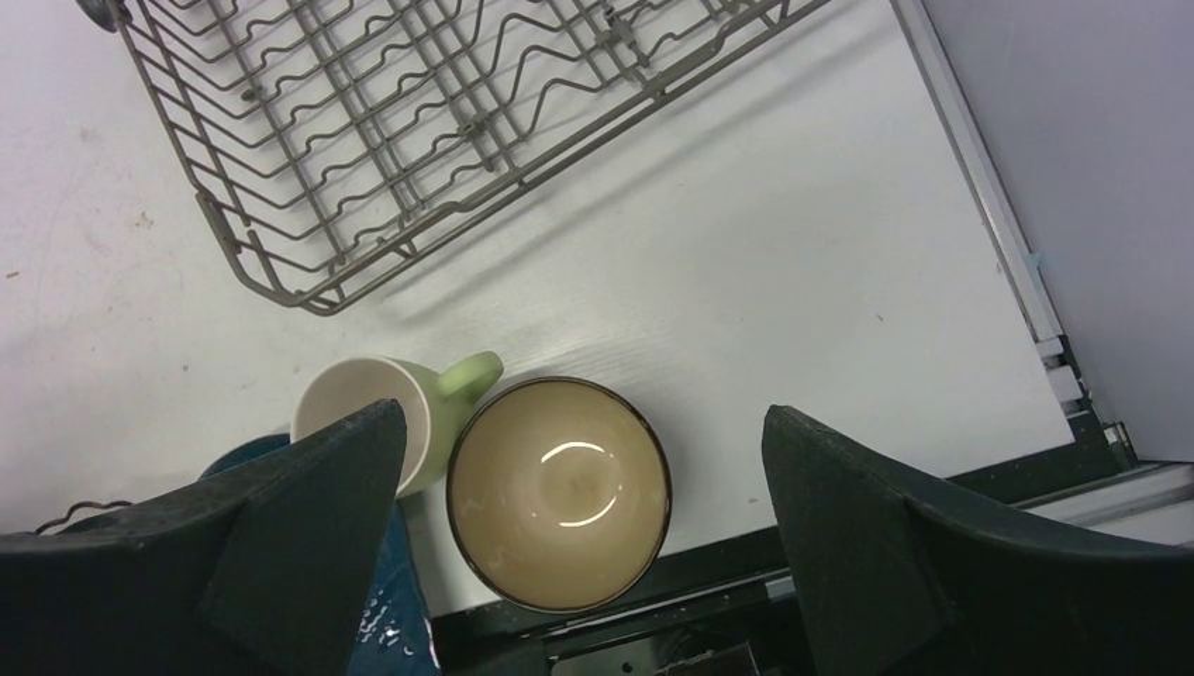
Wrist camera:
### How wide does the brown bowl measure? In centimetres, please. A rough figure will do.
about 13 centimeters

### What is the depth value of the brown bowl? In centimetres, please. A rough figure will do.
about 40 centimeters

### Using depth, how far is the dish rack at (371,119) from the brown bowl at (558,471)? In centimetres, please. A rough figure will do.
about 29 centimeters

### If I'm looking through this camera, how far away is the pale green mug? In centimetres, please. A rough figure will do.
about 33 centimeters

